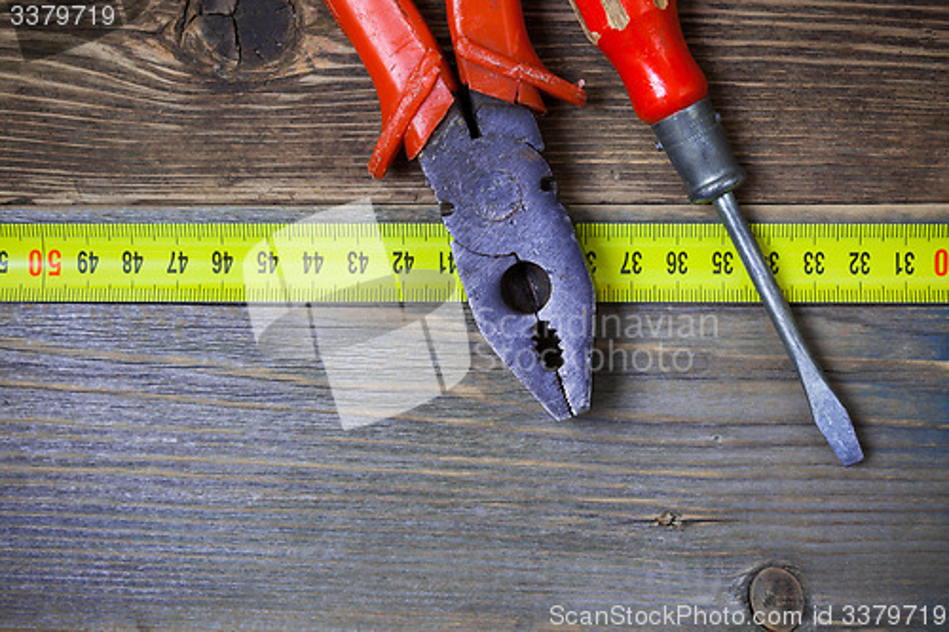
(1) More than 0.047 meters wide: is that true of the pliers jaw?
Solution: no
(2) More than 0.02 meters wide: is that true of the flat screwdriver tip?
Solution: no
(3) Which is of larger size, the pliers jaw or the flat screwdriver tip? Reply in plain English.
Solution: Larger one: the pliers jaw.
